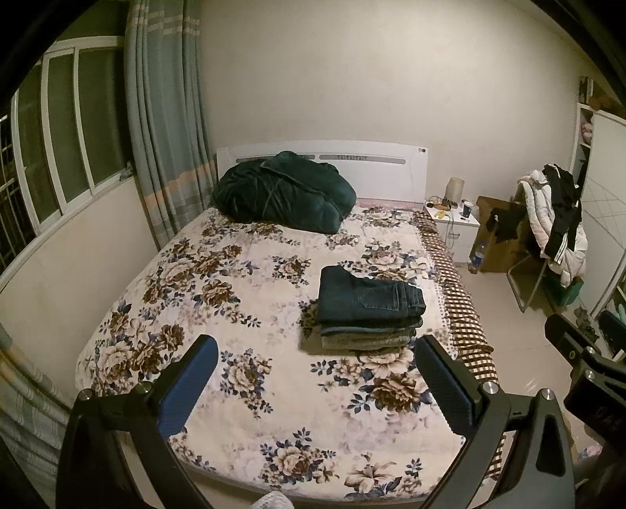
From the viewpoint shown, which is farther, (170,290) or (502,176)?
(502,176)

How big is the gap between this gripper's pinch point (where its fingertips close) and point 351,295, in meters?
0.634

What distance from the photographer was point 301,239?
1.384 m

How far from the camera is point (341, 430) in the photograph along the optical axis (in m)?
0.578

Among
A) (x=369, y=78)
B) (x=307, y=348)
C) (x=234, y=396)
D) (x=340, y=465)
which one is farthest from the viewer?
(x=369, y=78)

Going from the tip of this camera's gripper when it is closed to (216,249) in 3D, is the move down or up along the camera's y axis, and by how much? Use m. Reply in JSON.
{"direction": "up", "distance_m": 0.131}

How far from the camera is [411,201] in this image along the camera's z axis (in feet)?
6.237

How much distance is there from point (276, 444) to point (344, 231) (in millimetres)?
1212

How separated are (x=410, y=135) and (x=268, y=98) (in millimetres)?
1203

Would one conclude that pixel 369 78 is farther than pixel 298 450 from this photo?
Yes

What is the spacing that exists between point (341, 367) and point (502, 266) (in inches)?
78.70

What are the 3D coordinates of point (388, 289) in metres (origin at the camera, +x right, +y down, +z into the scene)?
(0.236, 0.075, 0.754)

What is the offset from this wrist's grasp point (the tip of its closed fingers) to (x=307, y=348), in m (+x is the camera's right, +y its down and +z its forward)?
(-0.028, 0.251, 0.674)

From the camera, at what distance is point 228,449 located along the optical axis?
521mm

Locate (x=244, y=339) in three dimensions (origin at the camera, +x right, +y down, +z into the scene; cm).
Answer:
(-26.3, 27.0, 83.7)

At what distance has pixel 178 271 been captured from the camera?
1140 millimetres

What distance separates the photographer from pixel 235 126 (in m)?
1.771

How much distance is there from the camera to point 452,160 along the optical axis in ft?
5.552

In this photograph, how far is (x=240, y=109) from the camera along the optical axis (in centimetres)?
167.8

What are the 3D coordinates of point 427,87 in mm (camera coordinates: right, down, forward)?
(894, -1422, 1366)

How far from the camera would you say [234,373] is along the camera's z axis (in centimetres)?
72.1

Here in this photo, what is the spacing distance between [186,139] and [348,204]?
1409 mm

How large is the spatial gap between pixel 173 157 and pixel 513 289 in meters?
3.073

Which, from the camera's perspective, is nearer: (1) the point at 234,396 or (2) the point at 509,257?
(1) the point at 234,396

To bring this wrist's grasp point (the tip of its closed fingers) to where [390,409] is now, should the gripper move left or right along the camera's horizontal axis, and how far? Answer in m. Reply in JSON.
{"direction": "right", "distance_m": 0.226}

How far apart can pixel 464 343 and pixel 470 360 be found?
7.4 cm

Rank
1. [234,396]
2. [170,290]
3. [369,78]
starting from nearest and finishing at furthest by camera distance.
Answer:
[234,396] < [170,290] < [369,78]
